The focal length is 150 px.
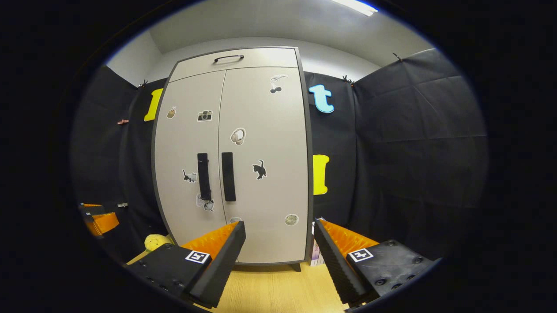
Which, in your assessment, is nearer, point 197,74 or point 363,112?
point 197,74

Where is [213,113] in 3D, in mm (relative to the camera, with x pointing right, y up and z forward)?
(-196, 148, 377)

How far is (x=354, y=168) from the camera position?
91.1 cm

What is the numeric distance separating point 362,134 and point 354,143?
9.5cm

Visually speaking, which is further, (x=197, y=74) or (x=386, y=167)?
(x=386, y=167)

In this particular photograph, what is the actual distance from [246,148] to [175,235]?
19.18 inches

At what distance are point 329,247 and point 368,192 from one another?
3.038 feet

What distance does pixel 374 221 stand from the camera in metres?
0.675

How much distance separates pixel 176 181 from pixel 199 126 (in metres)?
0.213

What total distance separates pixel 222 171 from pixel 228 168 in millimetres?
21

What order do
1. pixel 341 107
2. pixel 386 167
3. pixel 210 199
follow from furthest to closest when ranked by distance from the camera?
pixel 341 107 → pixel 386 167 → pixel 210 199

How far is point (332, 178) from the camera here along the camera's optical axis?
89.8cm

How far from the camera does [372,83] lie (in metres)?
0.706

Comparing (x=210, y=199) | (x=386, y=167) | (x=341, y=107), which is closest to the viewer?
(x=210, y=199)

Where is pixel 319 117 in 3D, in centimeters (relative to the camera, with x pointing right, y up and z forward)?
(28.2, 30.0, 90.4)

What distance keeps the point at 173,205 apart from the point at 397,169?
1.066 m

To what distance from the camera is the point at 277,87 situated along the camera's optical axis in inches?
15.50

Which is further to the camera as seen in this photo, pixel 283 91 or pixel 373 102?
pixel 373 102

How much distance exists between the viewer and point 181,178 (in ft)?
1.190

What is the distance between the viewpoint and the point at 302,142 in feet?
1.295

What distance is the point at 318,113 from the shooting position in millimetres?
903

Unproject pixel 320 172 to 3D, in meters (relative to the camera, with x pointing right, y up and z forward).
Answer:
(0.275, -0.115, 0.886)

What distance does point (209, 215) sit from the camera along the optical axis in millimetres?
371
